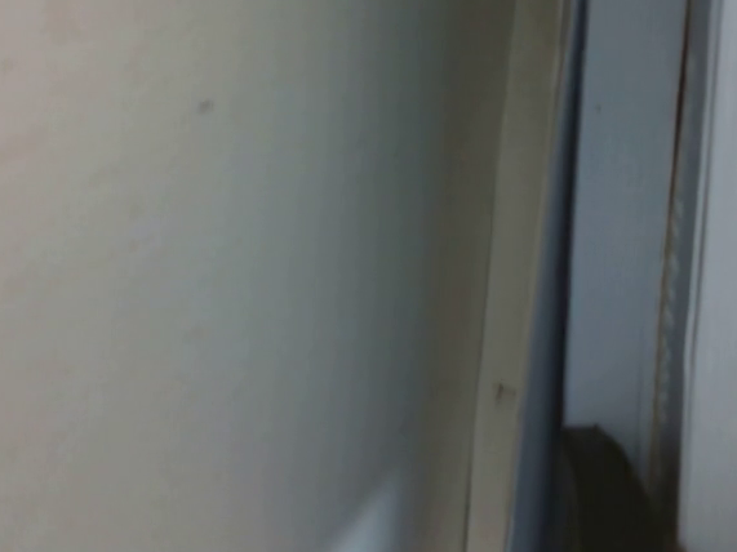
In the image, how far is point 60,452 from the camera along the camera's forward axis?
78 millimetres

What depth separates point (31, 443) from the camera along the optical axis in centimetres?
7.5

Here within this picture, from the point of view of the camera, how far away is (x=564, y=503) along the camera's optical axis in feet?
0.332

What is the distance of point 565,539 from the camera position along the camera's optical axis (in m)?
0.100

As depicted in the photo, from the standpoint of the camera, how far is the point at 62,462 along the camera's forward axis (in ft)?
0.256

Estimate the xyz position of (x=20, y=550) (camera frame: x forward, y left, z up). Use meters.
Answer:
(0.073, 0.033, -0.026)

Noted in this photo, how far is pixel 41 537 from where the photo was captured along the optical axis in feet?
0.249

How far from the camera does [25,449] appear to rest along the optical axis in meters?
0.074

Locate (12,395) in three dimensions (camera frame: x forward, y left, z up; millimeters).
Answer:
(73, 33, -11)

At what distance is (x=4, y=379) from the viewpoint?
7.2cm

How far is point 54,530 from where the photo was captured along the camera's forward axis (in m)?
0.077
